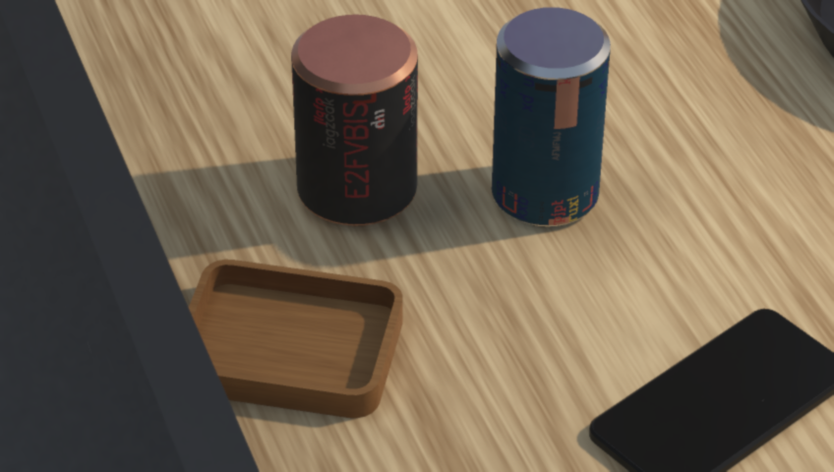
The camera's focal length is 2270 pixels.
Query: How far away from the viewer does the tray at 298,335 sit? (in metres)
Result: 1.30
Query: Is the can at 549,115 more than 0.7 metres from where the picture was taken? Reply YES or NO.
Result: YES
Query: what's the real distance the tray at 298,335 to the can at 549,115
(in metres)
Result: 0.19
Query: Which is the more distant of pixel 615,40 and pixel 265,435?
Result: pixel 615,40
Query: Where along the depth axis is pixel 760,137, counting from the camera? (in metres)
Result: 1.43
Query: Pixel 760,137 and pixel 323,88: distance? (in metres)
Result: 0.30
Query: depth from camera for pixel 323,88
(in metres)
Result: 1.30
Query: In terms of distance from the camera, by what margin does pixel 292,38 exceed pixel 591,97? (in metres)
Result: 0.20
